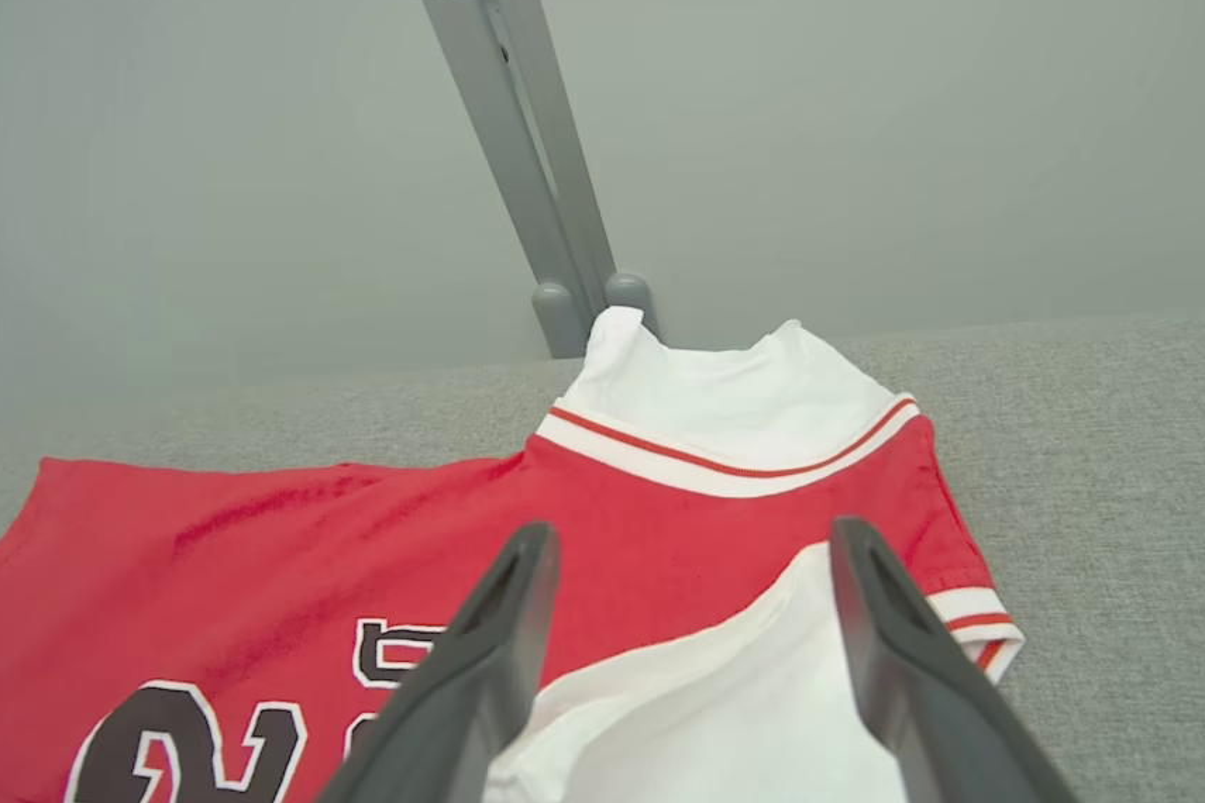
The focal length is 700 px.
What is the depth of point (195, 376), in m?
0.77
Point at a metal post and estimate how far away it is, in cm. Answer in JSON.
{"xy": [536, 164], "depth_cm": 54.3}
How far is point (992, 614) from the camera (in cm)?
19.7
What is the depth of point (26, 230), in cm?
64.3
